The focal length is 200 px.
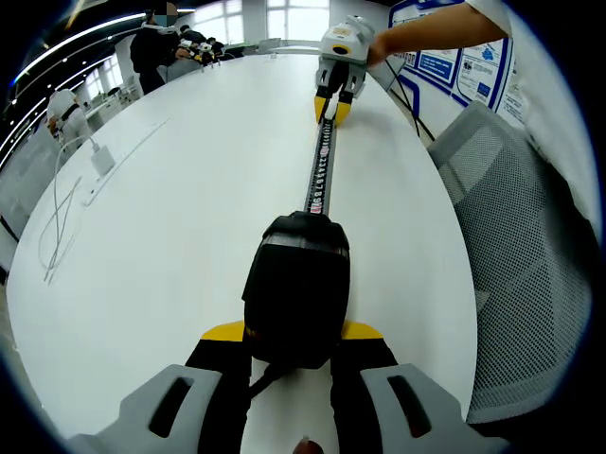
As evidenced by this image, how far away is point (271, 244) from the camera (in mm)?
75

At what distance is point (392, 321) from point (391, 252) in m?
0.07

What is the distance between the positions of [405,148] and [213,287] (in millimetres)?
347

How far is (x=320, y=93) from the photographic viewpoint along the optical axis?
279 mm

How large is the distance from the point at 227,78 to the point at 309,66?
40.1cm

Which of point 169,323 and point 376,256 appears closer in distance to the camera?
point 169,323

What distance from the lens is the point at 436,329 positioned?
0.13 meters

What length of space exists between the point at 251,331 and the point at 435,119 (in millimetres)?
2859

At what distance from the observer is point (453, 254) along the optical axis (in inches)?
6.86

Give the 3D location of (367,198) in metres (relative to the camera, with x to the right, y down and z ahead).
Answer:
(0.079, -0.036, 0.216)

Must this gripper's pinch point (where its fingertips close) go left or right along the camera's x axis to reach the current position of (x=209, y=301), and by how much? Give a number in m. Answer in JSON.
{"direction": "left", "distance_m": 0.076}

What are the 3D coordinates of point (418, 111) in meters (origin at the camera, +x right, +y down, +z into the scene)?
(1.757, -1.723, 2.135)

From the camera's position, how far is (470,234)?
0.682 feet

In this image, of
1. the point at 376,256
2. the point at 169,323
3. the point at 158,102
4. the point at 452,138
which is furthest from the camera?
the point at 158,102

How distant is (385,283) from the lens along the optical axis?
0.519 feet

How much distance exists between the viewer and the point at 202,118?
0.35m

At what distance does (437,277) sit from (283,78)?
2.358 ft

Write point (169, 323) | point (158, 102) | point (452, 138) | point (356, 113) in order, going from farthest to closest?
point (158, 102), point (356, 113), point (452, 138), point (169, 323)

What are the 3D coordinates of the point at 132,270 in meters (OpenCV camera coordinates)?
(-0.173, 0.042, 0.153)

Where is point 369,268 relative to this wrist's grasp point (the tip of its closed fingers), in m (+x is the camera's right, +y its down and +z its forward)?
(0.060, -0.025, 0.051)

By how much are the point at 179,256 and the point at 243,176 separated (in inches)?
4.76

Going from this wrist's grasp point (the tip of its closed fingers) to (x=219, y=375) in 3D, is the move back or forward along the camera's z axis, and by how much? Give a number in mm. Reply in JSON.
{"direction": "back", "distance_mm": 59}

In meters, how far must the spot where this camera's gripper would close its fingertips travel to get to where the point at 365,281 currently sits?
0.07

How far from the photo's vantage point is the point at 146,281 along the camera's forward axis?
149 mm

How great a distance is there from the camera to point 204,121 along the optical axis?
13.21 inches

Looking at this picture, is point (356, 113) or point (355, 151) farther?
point (356, 113)

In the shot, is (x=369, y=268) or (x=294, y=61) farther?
(x=294, y=61)
